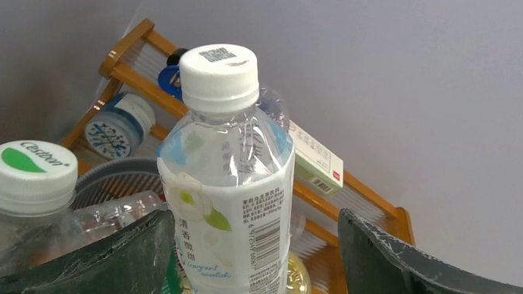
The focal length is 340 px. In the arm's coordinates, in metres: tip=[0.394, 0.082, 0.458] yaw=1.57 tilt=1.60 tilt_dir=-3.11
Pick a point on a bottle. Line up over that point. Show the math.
Bottle: at (224, 153)
Spot straight below the gripper: (255, 214)
Error right in the picture: about -0.024 m
Error up in the picture: about 0.014 m
Picture right, in the arm's axes = (cos(yaw), sin(yaw)) = (cos(1.57), sin(1.57)) = (0.001, 1.000)
Picture up, in the arm's axes = (-sin(yaw), cos(yaw)) = (-1.000, 0.001)
Move = error right * picture right + error up * picture up = -0.024 * (0.001, 1.000) + 0.014 * (-1.000, 0.001) = (-0.014, -0.024) m
New position = tip + move = (0.394, 0.082) + (-0.014, -0.024) = (0.380, 0.058) m
Distance to move = sqrt((-0.014)^2 + (-0.024)^2) = 0.028 m
Lined up to begin with (within 0.02 m)? 0.028 >= 0.02, so no
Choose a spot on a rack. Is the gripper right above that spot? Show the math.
Rack: at (134, 62)
Spot straight below the gripper: (255, 214)
Error right in the picture: about -0.073 m
Error up in the picture: about 0.269 m
Picture right, in the arm's axes = (cos(yaw), sin(yaw)) = (cos(1.57), sin(1.57)) = (0.001, 1.000)
Picture up, in the arm's axes = (-sin(yaw), cos(yaw)) = (-1.000, 0.001)
Move = error right * picture right + error up * picture up = -0.073 * (0.001, 1.000) + 0.269 * (-1.000, 0.001) = (-0.269, -0.073) m
New position = tip + move = (0.394, 0.082) + (-0.269, -0.073) = (0.125, 0.009) m
Distance to move = sqrt((-0.269)^2 + (-0.073)^2) = 0.279 m
Lined up (within 0.02 m)? 0.279 >= 0.02, so no
